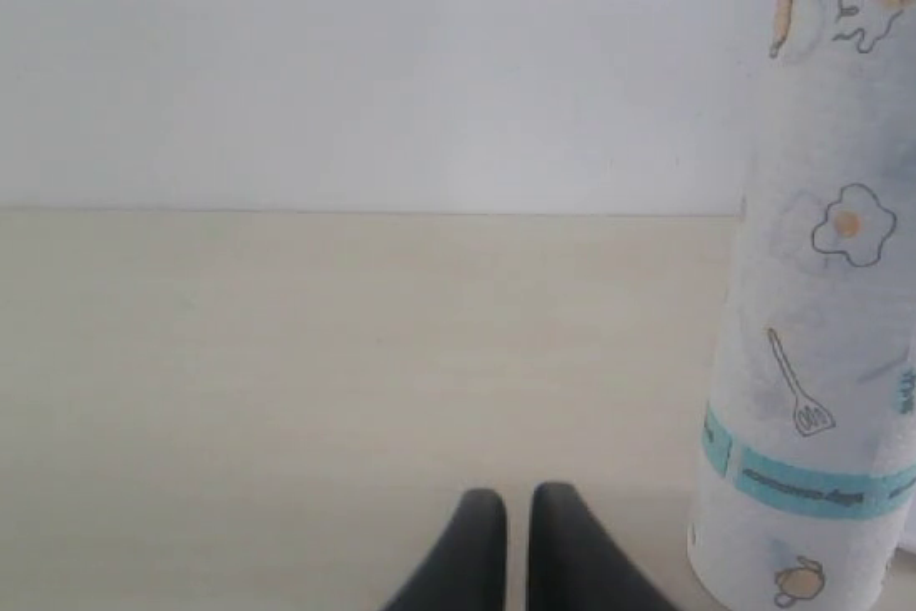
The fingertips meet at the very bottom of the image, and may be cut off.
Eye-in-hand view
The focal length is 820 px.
Operator: How far must the jaws travel forward to reach the level of the roll located at (846, 318)?
A. 6 in
B. 3 in
C. 12 in
Robot: A.
Operator: How far is the roll located at (846, 318) displaced sideways from the gripper fingers?
A. 4 in to the right
B. 4 in to the left
Robot: A.
